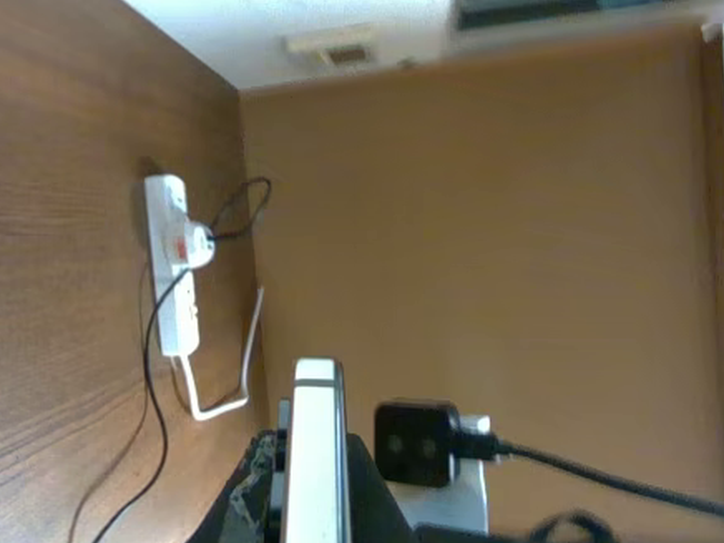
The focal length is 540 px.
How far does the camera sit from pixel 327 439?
0.079m

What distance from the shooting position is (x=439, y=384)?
955 millimetres

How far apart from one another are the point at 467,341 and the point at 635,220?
1.096 ft

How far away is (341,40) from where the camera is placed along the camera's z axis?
0.746 metres

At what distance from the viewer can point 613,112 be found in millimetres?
905

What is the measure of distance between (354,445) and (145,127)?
58.9 cm

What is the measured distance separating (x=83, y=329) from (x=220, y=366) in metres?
0.330

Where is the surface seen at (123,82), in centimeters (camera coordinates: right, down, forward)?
(-25.1, -20.0, 54.7)

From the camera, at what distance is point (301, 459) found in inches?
2.98

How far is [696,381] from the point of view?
0.911m

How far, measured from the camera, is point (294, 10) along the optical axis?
0.640 meters

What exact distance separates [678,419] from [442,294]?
1.399 ft

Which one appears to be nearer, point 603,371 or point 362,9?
point 362,9

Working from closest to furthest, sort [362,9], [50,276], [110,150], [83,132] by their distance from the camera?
[50,276], [83,132], [110,150], [362,9]

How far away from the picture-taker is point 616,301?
3.016ft

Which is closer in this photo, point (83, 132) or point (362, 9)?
point (83, 132)

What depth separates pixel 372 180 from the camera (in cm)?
94.9

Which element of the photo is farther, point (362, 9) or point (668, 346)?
point (668, 346)

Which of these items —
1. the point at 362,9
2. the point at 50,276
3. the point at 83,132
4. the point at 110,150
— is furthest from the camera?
the point at 362,9

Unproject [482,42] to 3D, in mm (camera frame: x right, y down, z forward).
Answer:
(203, -391, 934)

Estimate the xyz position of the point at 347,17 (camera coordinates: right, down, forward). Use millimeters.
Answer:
(-19, -323, 683)

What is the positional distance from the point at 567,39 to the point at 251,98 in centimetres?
54.4

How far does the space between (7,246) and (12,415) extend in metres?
0.120
